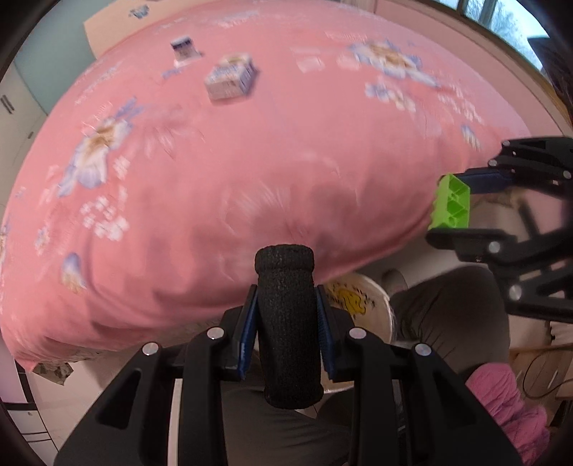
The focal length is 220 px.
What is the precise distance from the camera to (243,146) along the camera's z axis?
21.4cm

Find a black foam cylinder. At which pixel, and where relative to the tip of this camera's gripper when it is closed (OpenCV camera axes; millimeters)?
[287, 323], offset (-1, 3, -37)

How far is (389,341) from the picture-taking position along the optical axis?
0.365 meters

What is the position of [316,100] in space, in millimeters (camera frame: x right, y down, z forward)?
(35, -178, 242)

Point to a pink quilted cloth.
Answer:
(501, 402)

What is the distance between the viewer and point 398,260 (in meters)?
0.710

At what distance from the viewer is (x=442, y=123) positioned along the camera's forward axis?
0.789ft

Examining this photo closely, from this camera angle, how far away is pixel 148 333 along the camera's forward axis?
23.8 cm

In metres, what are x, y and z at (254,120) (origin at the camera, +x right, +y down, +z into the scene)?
(-0.041, -0.138, 0.230)

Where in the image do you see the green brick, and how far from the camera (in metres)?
[450, 208], 0.111 metres

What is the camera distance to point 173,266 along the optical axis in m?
0.196

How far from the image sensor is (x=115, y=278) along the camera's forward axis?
0.602 ft

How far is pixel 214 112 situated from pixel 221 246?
0.586ft

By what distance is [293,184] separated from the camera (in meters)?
0.204

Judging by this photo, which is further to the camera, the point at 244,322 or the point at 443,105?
the point at 443,105

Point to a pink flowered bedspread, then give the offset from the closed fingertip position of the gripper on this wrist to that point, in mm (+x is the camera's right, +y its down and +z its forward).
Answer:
(251, 161), offset (-37, -110, 76)

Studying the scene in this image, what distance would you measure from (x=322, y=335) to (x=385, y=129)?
0.242m

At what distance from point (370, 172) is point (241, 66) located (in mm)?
238

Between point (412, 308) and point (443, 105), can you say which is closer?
point (443, 105)

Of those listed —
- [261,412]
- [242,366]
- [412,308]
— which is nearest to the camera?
[242,366]

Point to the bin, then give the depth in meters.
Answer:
(372,298), 0.445 meters

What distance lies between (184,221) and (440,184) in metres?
0.219

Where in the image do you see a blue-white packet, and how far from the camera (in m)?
[231, 77], 0.225 m
